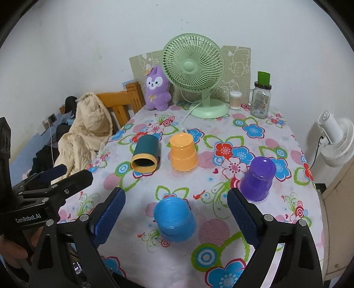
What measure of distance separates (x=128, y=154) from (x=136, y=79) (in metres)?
0.469

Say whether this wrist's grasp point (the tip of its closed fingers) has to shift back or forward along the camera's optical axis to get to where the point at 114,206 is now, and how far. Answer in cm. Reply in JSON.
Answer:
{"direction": "back", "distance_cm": 4.0}

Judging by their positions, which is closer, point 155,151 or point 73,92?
point 155,151

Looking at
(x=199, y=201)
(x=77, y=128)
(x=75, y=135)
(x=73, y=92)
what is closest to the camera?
(x=199, y=201)

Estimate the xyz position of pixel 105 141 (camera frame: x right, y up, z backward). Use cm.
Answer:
(-42.0, 5.9, -74.4)

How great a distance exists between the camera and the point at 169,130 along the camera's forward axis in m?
0.489

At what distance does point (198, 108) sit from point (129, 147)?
315 mm

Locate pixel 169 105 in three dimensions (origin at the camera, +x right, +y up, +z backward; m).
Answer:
(-0.031, 0.236, -0.665)

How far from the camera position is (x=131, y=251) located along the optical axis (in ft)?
0.659

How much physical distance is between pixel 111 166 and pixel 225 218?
34.9 centimetres

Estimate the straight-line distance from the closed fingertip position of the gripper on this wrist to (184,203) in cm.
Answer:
7.3

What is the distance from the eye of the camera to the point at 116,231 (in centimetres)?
23.7

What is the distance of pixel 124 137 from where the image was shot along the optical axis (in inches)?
19.91

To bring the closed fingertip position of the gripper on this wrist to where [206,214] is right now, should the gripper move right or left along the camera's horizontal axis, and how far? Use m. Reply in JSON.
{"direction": "right", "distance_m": 0.059}

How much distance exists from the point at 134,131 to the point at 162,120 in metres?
0.124

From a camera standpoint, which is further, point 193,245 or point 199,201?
point 199,201

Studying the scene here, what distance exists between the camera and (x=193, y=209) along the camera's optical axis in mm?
258

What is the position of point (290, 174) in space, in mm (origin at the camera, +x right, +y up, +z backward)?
(301, -60, -259)

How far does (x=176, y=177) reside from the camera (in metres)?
0.326

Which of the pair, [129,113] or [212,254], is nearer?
[212,254]

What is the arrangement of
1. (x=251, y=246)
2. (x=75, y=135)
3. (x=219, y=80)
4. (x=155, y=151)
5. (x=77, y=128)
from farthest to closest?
(x=77, y=128) > (x=75, y=135) > (x=219, y=80) > (x=155, y=151) > (x=251, y=246)

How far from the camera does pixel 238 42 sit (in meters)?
0.394

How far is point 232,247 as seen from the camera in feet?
0.601

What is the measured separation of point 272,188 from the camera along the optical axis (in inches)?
9.78

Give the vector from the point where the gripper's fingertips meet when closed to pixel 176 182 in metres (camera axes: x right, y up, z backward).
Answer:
(0.000, -0.036, -0.187)

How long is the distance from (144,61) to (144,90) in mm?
168

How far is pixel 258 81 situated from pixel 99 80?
878mm
